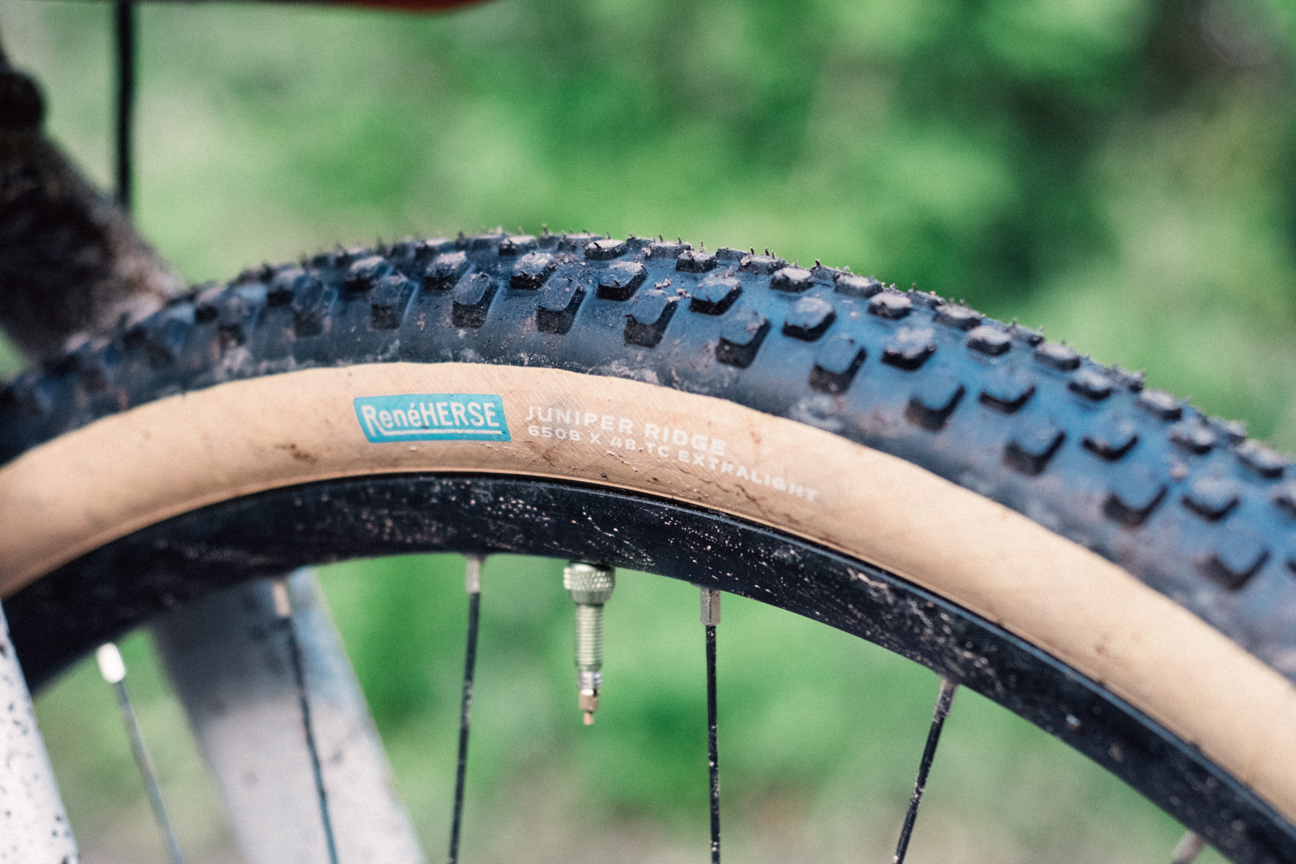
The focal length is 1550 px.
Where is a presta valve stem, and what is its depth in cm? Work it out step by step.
Position in the image: (588, 627)
Edge pixels: (588, 564), (588, 725)
Span in pixels = 725 - 564 = 161 px
Actual span ≈ 3.9 cm
Depth = focal length × actual span / span in pixels = 1550 × 3.9 / 161 = 37.5 cm
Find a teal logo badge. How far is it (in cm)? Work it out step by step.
Position in the image: (432, 417)
Edge pixels: (355, 414), (503, 417)
Span in pixels = √((503 - 355)² + (417 - 414)²) = 148 px
Actual span ≈ 3.3 cm
Depth = focal length × actual span / span in pixels = 1550 × 3.3 / 148 = 34.6 cm
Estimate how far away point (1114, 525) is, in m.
0.290
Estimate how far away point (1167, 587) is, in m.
0.286
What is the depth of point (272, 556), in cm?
38.6
